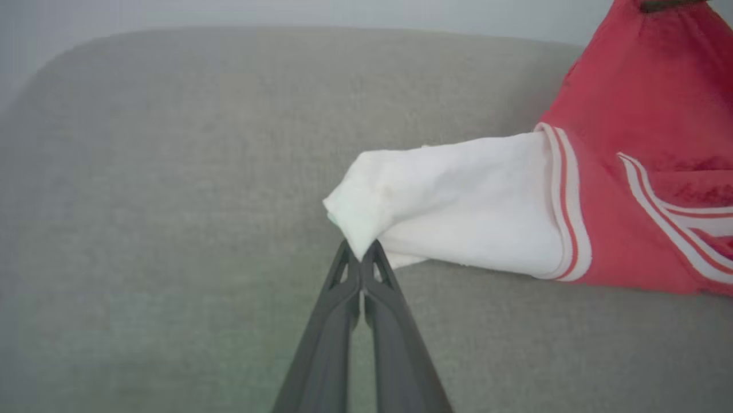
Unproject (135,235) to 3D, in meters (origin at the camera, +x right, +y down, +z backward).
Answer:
(-0.132, 0.022, -0.157)

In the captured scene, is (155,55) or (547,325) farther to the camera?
(155,55)

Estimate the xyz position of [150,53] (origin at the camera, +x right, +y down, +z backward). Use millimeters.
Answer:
(-209, -141, -266)

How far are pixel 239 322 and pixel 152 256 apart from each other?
0.212 ft

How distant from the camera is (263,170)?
0.180 m

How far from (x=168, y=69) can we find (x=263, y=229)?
202 millimetres

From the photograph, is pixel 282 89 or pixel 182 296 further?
pixel 282 89

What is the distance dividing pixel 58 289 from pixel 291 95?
18.5cm

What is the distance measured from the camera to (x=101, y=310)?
13.5 cm

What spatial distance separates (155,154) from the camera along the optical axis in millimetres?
191

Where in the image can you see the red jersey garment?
(457,201)

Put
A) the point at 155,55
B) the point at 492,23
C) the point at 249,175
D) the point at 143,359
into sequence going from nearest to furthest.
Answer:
the point at 143,359
the point at 249,175
the point at 155,55
the point at 492,23

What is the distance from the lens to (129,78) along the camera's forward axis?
9.55 inches

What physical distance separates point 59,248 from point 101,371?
0.262 feet

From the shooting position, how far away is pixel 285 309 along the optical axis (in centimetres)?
13.7

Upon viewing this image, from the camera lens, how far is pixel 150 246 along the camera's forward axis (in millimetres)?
154

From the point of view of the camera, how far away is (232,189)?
0.173 meters

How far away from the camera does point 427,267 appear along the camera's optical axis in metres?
0.149
